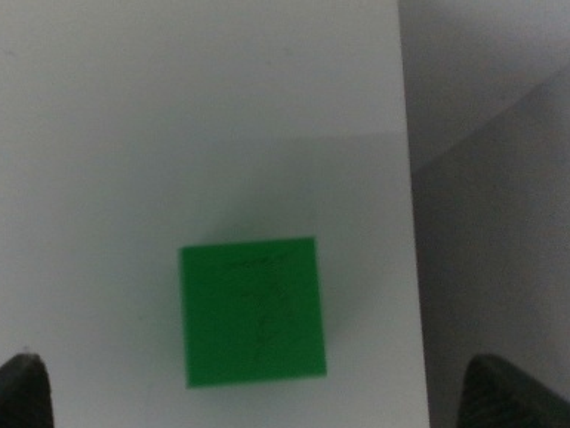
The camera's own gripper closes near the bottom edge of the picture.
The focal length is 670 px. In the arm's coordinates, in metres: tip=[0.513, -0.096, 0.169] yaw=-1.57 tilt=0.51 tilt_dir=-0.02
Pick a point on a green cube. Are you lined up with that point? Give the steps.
Green cube: pixel (250, 313)
Spot straight below the gripper: (233, 372)
Gap right in the picture ≈ 0.006 m
Gap up in the picture ≈ 0.021 m
Picture right, in the arm's axes = (cos(yaw), sin(yaw)) = (cos(-1.57), sin(-1.57)) = (0.001, -1.000)
Picture up, in the arm's axes = (-sin(yaw), cos(yaw)) = (1.000, 0.001)
Move = gap right × picture right + gap up × picture up = 0.006 × (0.001, -1.000) + 0.021 × (1.000, 0.001) = (0.021, -0.006) m
Target = tip + move = (0.513, -0.096) + (0.021, -0.006) = (0.534, -0.102) m
Distance to move = √(0.021² + (-0.006)²) = 0.022 m
Lined up (within 0.02 m)? 0.022 ≥ 0.02, so no
